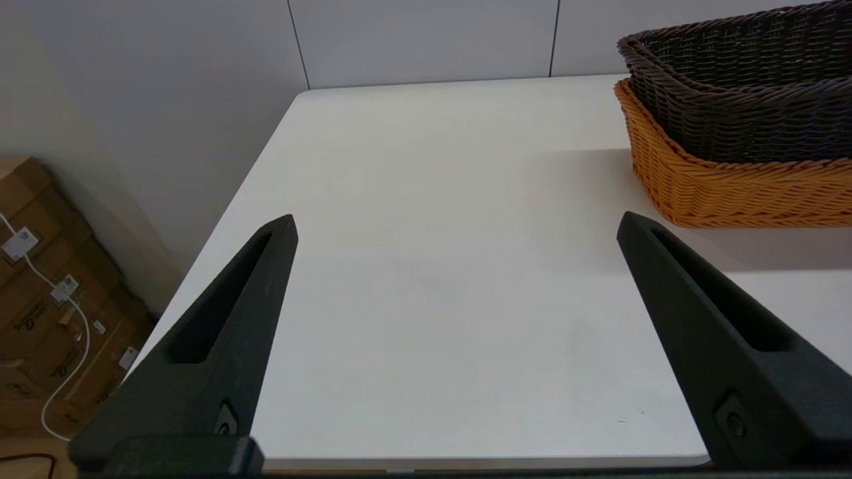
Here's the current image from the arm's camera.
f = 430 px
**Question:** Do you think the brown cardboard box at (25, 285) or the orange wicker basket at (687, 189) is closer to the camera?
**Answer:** orange wicker basket

